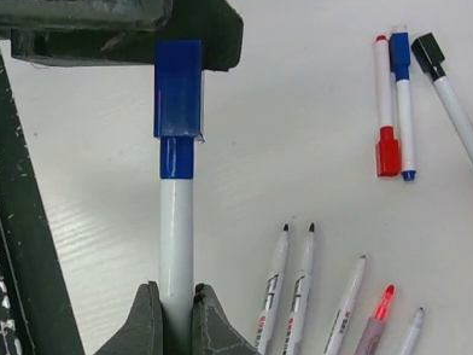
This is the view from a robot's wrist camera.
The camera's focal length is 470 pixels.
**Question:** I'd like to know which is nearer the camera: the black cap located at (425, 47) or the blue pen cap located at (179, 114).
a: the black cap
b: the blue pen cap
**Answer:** b

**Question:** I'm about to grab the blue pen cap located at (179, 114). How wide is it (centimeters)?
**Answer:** 1.2 cm

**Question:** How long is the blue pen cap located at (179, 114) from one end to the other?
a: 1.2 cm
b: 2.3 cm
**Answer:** b

